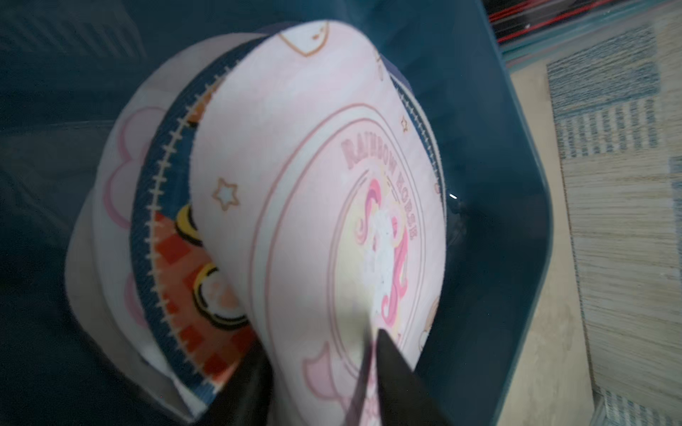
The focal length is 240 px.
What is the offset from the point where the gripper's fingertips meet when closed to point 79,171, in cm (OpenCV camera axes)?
(-10.8, -6.5, 0.6)

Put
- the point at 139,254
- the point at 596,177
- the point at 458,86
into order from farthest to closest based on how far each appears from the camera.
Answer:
the point at 596,177 > the point at 458,86 > the point at 139,254

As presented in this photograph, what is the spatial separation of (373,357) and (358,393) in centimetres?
1.1

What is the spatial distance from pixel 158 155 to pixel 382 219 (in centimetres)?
8.7

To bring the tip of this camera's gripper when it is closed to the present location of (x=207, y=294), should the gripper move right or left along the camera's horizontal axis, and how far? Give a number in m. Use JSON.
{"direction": "left", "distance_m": 0.045}

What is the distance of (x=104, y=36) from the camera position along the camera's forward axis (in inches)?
4.22

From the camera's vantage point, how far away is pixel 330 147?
8.1 cm

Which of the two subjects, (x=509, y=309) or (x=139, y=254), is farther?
(x=509, y=309)

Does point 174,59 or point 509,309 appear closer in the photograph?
point 174,59

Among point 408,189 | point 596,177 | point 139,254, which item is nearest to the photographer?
point 139,254

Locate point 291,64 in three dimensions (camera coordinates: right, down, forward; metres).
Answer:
(-0.013, -0.043, 0.075)

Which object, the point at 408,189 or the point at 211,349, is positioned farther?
the point at 408,189

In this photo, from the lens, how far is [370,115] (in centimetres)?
10.3

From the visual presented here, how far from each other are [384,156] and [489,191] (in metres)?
0.135

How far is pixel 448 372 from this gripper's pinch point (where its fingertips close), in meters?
0.102

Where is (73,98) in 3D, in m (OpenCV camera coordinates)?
(-0.111, -0.044, 0.101)

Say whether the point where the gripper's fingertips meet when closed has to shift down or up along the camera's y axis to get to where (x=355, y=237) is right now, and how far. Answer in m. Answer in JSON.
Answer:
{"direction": "up", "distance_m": 0.041}

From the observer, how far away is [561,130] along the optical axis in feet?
1.315

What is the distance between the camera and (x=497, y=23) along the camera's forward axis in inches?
6.19

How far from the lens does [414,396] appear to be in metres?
0.064

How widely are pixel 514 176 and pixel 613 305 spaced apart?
468 millimetres

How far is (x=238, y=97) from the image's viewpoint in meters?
0.067

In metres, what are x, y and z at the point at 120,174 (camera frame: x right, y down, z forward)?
(-0.075, -0.011, 0.084)

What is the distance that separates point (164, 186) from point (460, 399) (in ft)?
0.584

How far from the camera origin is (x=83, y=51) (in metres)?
0.103

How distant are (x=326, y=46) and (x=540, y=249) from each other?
0.185 m

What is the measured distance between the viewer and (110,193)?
8.3 centimetres
